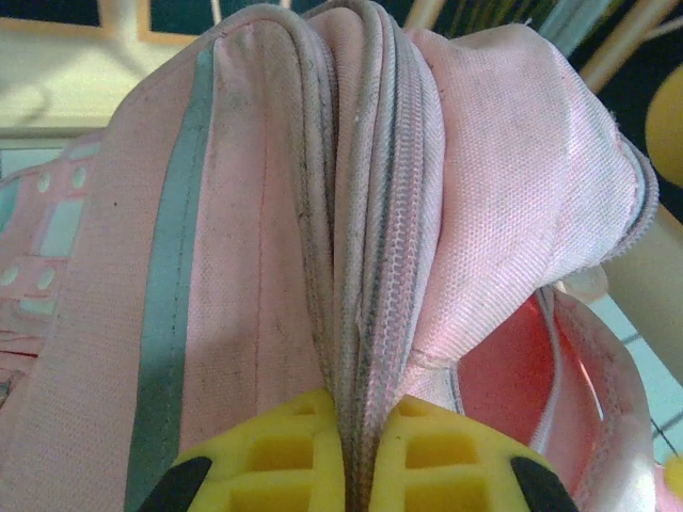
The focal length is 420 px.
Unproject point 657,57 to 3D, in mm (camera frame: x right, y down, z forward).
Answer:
(427, -270, 561)

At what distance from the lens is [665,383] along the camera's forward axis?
53.2 cm

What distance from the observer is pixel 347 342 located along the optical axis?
2.91 inches

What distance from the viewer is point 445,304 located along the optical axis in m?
0.078

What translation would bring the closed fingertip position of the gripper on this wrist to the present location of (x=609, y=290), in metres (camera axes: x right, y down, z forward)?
(0.401, 0.014, 0.529)

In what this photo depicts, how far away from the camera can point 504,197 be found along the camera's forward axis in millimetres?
83

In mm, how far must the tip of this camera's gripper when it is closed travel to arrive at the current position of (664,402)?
595

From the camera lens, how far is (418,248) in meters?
0.076

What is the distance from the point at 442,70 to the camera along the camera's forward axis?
0.090m

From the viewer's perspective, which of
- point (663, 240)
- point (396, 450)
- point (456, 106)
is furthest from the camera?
point (663, 240)

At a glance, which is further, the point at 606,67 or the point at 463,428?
the point at 606,67

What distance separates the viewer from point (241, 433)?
71 millimetres

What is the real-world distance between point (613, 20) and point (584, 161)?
68.8 centimetres

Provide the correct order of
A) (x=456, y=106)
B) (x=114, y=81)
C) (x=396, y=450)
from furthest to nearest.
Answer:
1. (x=114, y=81)
2. (x=456, y=106)
3. (x=396, y=450)

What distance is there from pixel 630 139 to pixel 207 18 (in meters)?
0.585

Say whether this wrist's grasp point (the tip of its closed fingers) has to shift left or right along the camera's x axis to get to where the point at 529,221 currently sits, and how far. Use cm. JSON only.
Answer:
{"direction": "right", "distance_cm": 3.7}

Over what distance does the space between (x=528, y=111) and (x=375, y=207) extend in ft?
0.139

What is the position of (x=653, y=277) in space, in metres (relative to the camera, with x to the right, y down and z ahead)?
(0.447, 0.028, 0.594)

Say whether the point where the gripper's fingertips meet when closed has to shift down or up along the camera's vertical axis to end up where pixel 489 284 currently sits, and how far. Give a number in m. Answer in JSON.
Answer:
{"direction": "up", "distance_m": 0.029}

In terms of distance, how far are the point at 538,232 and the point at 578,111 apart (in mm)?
30

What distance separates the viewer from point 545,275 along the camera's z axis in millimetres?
89

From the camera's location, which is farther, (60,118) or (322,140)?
(60,118)

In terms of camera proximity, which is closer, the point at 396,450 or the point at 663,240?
the point at 396,450

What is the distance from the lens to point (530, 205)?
0.084 metres

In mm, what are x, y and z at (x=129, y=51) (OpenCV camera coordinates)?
(-216, -213, 431)

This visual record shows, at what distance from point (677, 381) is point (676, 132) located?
0.330 meters
